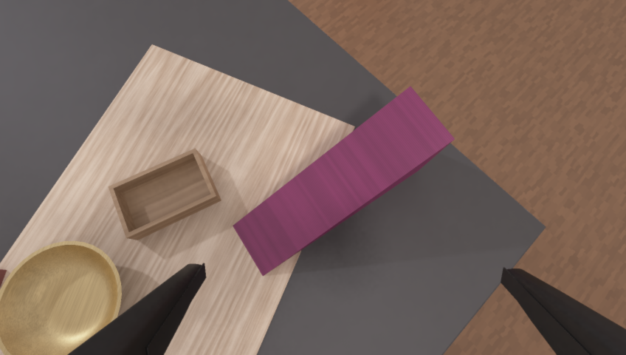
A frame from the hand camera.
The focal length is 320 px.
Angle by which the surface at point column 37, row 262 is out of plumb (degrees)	32
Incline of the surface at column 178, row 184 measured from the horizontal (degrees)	0
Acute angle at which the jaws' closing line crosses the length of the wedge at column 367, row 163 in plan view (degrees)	35
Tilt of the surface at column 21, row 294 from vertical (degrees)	40
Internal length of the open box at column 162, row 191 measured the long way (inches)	2.9
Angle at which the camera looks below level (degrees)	74
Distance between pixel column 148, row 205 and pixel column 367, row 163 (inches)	7.8
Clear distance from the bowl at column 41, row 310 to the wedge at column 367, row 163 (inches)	3.7
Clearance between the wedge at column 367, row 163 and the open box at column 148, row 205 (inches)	1.0
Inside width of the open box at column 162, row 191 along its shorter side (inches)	1.7
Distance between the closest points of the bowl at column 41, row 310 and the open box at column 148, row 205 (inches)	0.7
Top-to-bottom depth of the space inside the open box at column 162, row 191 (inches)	0.6
